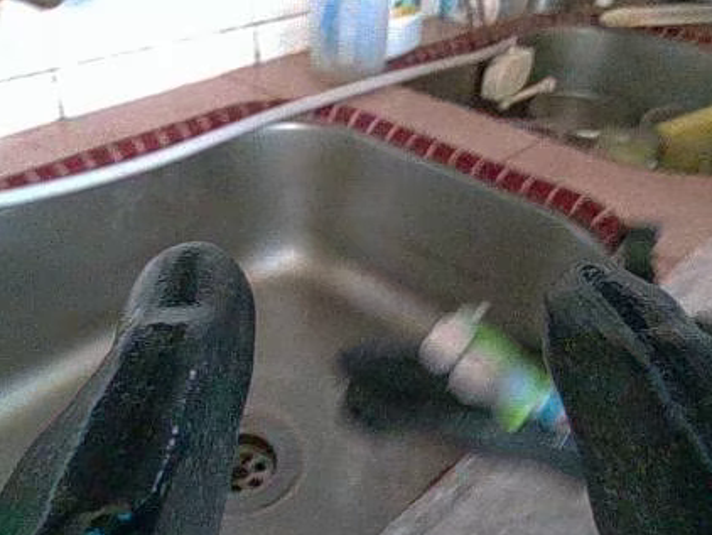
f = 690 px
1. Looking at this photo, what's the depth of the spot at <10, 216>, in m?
0.420 m
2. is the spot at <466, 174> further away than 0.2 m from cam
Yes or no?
yes
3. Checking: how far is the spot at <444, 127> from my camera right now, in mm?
530 mm
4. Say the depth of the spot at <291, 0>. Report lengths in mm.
631 mm
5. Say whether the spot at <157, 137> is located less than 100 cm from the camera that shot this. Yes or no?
yes
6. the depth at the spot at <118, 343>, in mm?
74 mm
